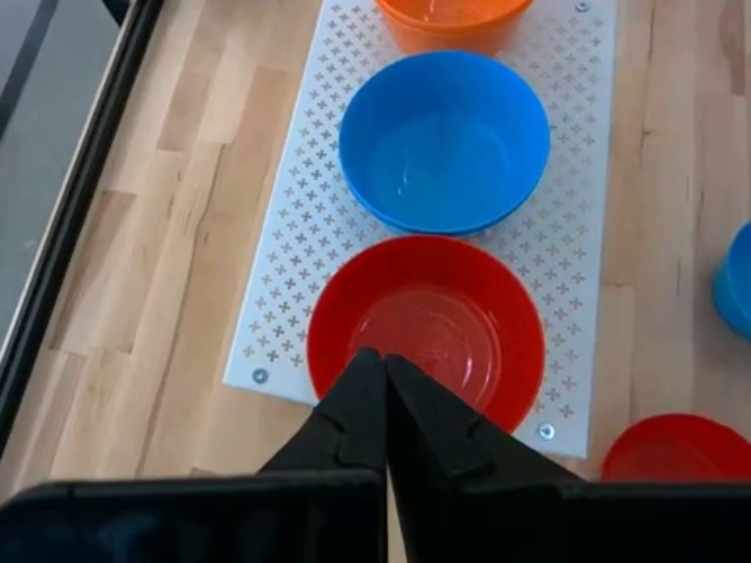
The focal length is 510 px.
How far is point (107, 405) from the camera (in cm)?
46.5
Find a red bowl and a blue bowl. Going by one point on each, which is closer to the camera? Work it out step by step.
Red bowl: pixel (423, 299), depth ≈ 29.3 cm
Blue bowl: pixel (443, 143), depth ≈ 33.3 cm
Compare the depths: 29.3 < 33.3
Answer: red bowl
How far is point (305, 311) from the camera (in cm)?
32.5
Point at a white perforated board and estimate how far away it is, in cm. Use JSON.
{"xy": [318, 227], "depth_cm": 34.0}
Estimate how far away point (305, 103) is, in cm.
36.9
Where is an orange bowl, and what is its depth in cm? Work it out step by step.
Pixel: (479, 25)
Opposite edges: (388, 27), (512, 27)
Size in pixels = 512 − 388 = 124 px
Physical size ≈ 8.0 cm
Depth = focal length × physical size ÷ size in pixels = 510 × 8.0 ÷ 124 = 32.9 cm
